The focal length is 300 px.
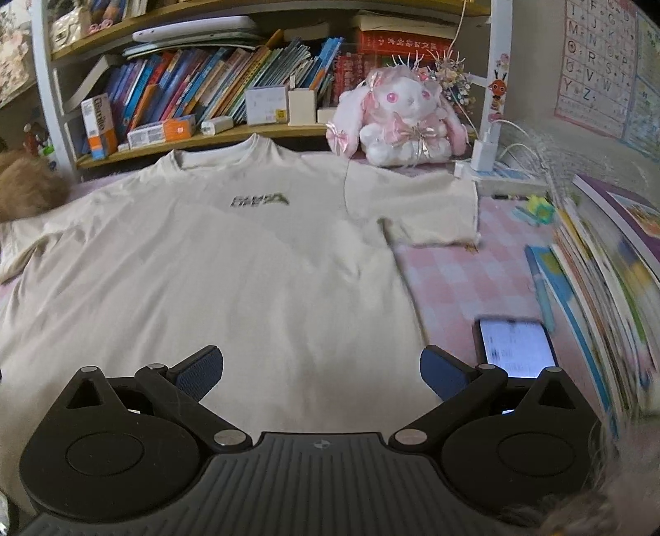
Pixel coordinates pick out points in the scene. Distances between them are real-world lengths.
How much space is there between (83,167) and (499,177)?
0.859 m

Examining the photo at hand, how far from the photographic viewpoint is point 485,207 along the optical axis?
15.68 inches

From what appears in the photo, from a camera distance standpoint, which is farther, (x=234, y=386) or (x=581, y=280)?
(x=581, y=280)

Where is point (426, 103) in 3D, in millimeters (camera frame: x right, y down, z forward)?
(177, -282, 429)

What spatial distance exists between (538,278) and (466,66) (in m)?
0.502

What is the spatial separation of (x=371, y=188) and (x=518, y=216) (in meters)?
0.227

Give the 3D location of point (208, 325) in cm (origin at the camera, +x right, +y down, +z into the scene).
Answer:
(-9.3, 4.2, 24.8)

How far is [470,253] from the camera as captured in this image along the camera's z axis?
1.045ft

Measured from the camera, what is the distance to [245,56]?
1.653 feet

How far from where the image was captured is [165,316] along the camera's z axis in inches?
9.98

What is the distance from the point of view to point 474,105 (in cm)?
52.6

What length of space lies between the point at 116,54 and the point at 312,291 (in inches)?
27.03

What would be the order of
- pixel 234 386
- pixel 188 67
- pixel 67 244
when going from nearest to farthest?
pixel 234 386, pixel 67 244, pixel 188 67

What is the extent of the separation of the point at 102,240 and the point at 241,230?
0.206 meters

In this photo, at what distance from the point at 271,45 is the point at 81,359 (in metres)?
0.627

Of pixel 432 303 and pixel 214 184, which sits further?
pixel 214 184

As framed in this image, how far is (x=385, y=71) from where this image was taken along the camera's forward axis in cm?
42.1

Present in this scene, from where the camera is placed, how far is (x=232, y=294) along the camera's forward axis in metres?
0.274

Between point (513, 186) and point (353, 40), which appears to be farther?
point (353, 40)

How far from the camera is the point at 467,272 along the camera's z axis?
29.5 cm

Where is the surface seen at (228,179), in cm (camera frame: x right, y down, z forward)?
(-14.0, -15.0, 45.1)

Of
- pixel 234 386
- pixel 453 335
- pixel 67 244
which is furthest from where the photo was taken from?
pixel 67 244

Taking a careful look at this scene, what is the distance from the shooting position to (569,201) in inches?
11.64
